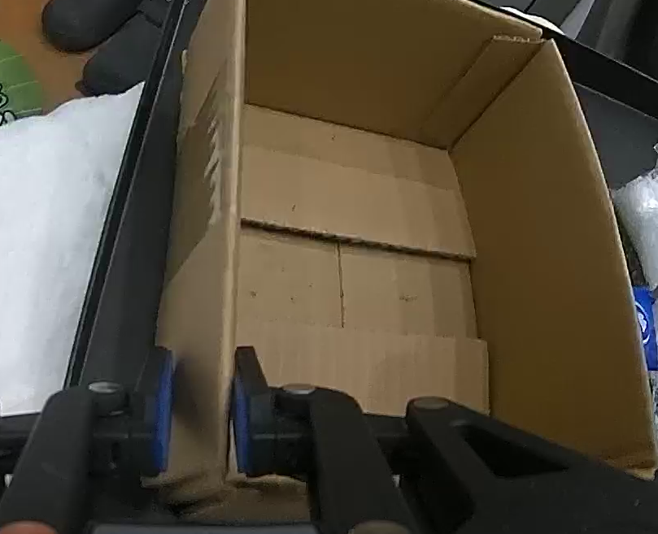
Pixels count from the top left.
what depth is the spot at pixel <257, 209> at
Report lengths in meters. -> about 0.247 m
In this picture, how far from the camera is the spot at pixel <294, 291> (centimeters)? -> about 24.1 cm
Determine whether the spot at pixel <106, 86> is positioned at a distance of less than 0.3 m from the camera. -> no
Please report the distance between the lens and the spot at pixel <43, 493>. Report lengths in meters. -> about 0.065 m
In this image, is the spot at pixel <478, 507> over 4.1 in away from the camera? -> no
